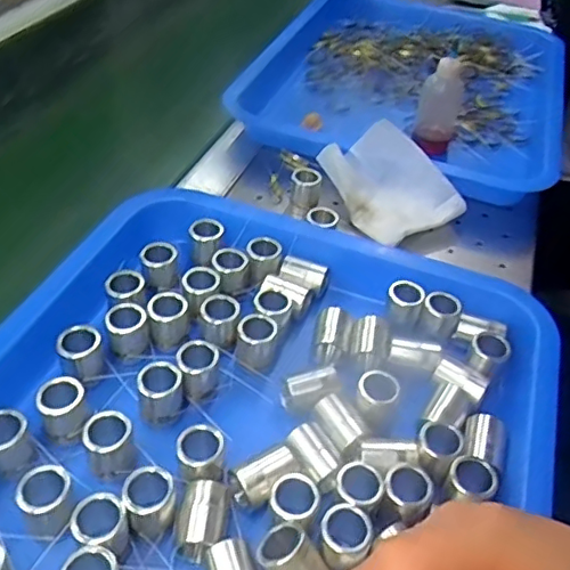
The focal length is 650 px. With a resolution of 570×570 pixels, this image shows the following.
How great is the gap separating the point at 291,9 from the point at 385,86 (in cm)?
71.6

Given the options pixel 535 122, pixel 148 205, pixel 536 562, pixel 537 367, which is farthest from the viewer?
pixel 535 122

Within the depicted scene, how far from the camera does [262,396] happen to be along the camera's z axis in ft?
1.235

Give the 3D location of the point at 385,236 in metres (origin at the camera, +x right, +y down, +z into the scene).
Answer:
(0.077, -0.037, 0.493)

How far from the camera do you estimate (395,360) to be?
386 mm

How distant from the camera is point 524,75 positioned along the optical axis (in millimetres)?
728

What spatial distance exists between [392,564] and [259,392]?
19.3 cm

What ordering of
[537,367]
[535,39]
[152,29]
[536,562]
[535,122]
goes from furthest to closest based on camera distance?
[152,29] > [535,39] > [535,122] > [537,367] > [536,562]

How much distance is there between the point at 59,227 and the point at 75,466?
0.763 feet

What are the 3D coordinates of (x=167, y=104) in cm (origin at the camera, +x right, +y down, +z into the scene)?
(-17.9, -27.5, 98.1)

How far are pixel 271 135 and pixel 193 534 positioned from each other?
36.2 centimetres

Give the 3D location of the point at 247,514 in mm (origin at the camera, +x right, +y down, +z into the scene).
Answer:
(-18, 112, 326)

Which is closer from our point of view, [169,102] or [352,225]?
[352,225]

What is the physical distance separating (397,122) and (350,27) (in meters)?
0.244

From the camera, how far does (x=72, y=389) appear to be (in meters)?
0.343

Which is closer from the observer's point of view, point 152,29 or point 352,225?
point 352,225

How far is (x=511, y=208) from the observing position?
545 millimetres

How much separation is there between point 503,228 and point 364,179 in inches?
4.84

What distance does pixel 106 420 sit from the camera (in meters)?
0.330

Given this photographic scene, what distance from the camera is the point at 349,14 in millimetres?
815

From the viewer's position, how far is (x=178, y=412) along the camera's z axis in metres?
0.358

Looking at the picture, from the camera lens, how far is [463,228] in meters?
0.527

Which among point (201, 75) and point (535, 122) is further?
point (201, 75)
